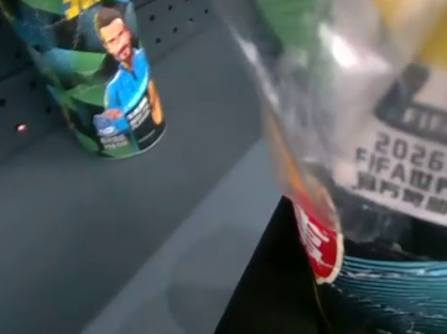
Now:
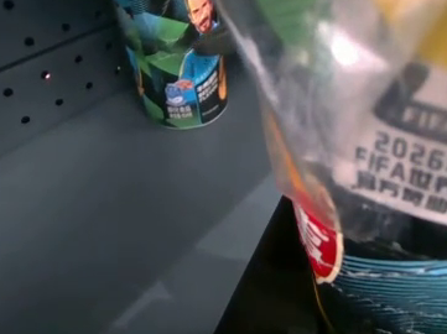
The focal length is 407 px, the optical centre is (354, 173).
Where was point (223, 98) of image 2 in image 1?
[159, 122]
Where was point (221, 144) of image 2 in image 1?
[160, 168]
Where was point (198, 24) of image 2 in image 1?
[117, 53]
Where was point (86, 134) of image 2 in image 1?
[19, 176]
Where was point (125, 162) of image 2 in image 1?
[62, 199]
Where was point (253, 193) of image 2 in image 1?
[194, 212]
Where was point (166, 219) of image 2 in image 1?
[106, 249]
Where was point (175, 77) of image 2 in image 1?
[101, 108]
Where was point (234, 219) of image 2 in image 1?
[176, 240]
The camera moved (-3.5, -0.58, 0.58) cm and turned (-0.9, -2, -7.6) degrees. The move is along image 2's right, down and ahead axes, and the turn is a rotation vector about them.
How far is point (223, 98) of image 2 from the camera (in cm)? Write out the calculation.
Match in image 1: (159, 122)
Lens distortion: small
Corrected for the turn = (159, 122) rotated by (0.9, 2, 7.6) degrees = (184, 92)
Shift in x = 184 - 223 = -39 px
Pixels from centre = 184 - 354 = -170 px
Depth = (focal length * move right - pixels from centre * move ahead) / shift = (407 * (-3.5) - (-170) * 0.58) / (-39) = (-1424.5 - (-98.6)) / (-39) = -1325.9 / (-39) = 34.0 cm
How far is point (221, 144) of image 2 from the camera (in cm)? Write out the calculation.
Match in image 1: (160, 168)
Lens distortion: small
Corrected for the turn = (160, 168) rotated by (0.9, 2, 7.6) degrees = (180, 137)
Shift in x = 180 - 221 = -41 px
Pixels from centre = 180 - 354 = -174 px
Depth = (focal length * move right - pixels from centre * move ahead) / shift = (407 * (-3.5) - (-174) * 0.58) / (-41) = (-1424.5 - (-100.92)) / (-41) = -1323.58 / (-41) = 32.3 cm
